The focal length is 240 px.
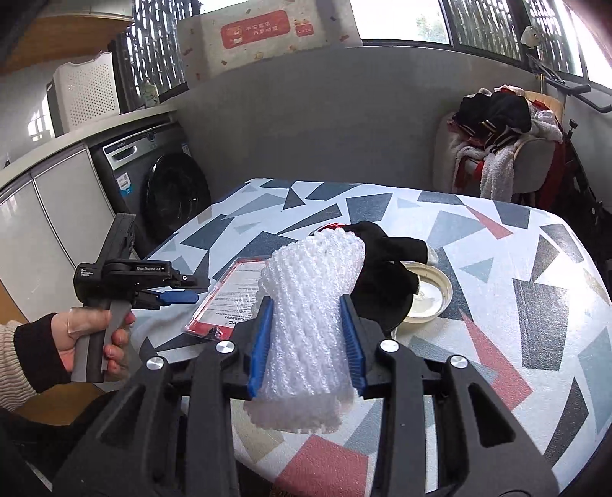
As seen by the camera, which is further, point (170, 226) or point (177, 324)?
point (170, 226)

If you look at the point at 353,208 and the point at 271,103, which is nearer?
the point at 353,208

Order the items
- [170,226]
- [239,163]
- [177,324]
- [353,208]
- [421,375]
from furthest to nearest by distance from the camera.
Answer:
[239,163] → [170,226] → [353,208] → [177,324] → [421,375]

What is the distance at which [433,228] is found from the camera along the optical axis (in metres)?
0.369

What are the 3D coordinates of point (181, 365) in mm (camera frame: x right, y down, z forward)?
(-46, 45, 70)

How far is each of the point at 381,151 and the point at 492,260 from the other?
1.001m

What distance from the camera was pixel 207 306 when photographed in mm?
299

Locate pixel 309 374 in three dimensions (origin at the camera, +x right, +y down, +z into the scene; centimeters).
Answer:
(0.1, 4.8, 7.7)

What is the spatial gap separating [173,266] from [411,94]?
1236 mm

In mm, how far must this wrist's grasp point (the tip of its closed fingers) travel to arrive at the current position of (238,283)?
221

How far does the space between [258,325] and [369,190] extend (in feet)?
1.671

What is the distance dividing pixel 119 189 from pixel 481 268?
103.0 cm

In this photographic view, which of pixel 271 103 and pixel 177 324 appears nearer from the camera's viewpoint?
pixel 177 324

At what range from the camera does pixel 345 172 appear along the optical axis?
1202 mm

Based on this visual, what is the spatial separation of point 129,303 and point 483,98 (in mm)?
1355

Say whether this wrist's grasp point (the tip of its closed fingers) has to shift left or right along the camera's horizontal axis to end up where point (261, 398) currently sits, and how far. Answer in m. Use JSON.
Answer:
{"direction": "left", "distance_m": 0.019}

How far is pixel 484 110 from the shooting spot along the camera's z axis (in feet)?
2.245

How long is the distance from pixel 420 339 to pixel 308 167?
43.75 inches

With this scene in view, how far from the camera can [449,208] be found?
1.344 ft

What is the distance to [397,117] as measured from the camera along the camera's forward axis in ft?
3.295

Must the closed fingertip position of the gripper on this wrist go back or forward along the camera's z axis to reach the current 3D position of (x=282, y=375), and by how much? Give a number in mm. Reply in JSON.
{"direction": "back", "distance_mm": 49}

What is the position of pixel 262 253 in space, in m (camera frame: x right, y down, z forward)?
(-0.076, 0.015, 0.406)

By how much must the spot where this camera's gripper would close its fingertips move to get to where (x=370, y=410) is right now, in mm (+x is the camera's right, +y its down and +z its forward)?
(56, 111, 37)

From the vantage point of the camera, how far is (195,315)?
28.8cm

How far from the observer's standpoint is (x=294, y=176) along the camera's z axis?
1226mm

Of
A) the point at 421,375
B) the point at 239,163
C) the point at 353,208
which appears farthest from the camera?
the point at 239,163

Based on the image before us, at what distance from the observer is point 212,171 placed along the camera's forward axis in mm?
1198
